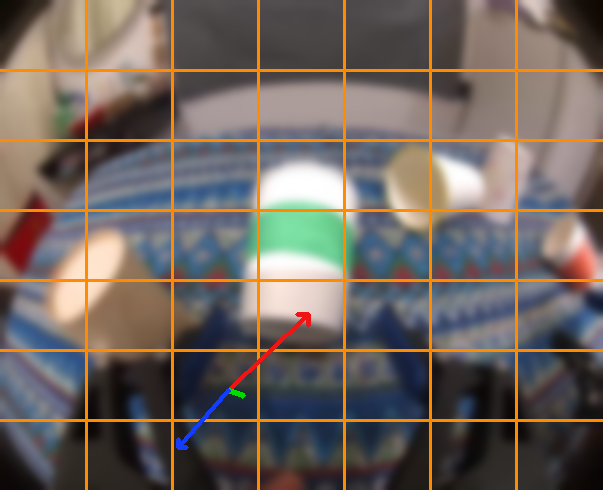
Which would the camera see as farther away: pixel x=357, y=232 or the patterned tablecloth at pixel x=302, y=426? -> In terms of distance to the camera, between pixel x=357, y=232 and the patterned tablecloth at pixel x=302, y=426 the larger belongs to pixel x=357, y=232.
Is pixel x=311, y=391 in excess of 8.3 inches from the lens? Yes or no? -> No
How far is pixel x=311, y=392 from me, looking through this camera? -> Looking through the camera, pixel x=311, y=392 is about 4.5 inches away.
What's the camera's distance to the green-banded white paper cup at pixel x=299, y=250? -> The distance between the lens and the green-banded white paper cup at pixel x=299, y=250 is 4.2 inches.
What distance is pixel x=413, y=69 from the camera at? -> Along the camera's viewing axis, pixel x=413, y=69 is 24.6 inches out.
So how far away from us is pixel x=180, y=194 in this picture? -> Looking through the camera, pixel x=180, y=194 is about 9.5 inches away.
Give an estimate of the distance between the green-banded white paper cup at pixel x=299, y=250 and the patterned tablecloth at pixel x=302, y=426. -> The green-banded white paper cup at pixel x=299, y=250 and the patterned tablecloth at pixel x=302, y=426 are 3.8 inches apart.
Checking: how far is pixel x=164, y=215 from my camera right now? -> The z-distance from the camera to pixel x=164, y=215 is 8.6 inches.
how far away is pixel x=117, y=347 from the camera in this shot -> The camera is separated from pixel x=117, y=347 by 2.4 inches.
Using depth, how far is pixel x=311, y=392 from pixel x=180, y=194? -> Straight-line distance, pixel x=311, y=392 to pixel x=180, y=194: 9.5 inches.
